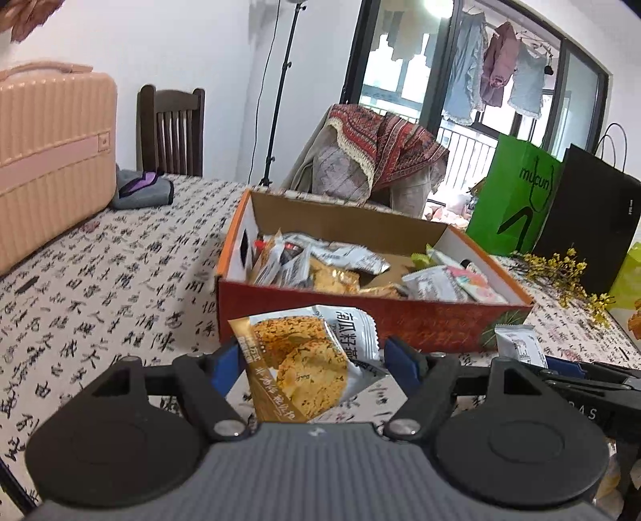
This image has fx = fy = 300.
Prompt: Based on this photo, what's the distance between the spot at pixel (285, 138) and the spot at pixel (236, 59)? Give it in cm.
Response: 56.6 cm

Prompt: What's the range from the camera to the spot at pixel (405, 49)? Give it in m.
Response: 2.165 m

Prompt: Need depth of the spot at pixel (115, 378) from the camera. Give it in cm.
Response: 7.4 cm

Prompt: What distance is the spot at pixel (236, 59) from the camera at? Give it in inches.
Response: 49.2 in

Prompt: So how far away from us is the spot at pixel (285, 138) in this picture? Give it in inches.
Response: 64.8 in

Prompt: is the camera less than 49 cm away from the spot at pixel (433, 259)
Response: yes

